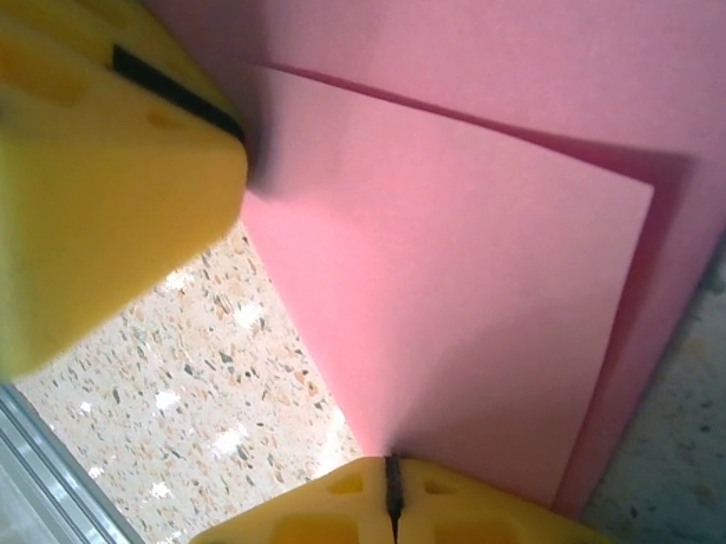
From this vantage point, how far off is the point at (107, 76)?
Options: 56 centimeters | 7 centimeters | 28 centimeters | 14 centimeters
7 centimeters
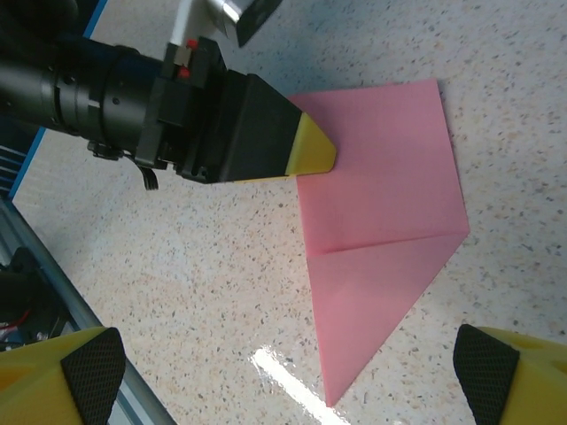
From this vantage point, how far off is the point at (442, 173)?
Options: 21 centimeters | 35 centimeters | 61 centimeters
21 centimeters
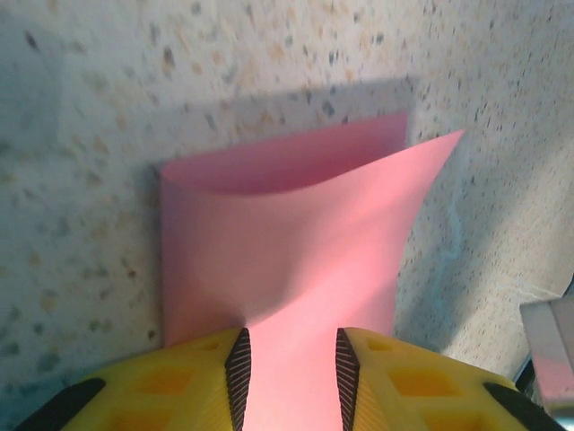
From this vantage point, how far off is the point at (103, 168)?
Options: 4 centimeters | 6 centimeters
6 centimeters
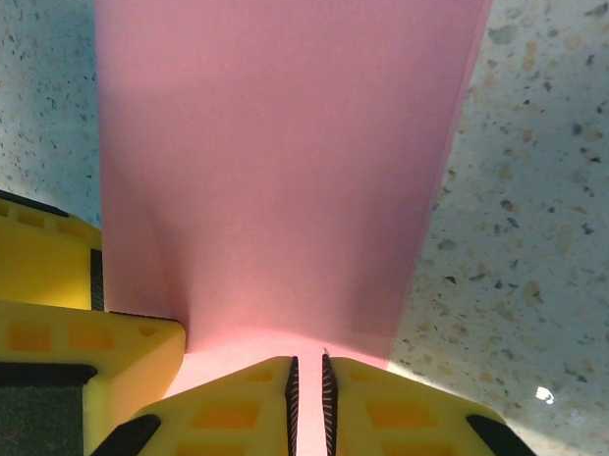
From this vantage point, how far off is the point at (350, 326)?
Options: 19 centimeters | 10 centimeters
10 centimeters
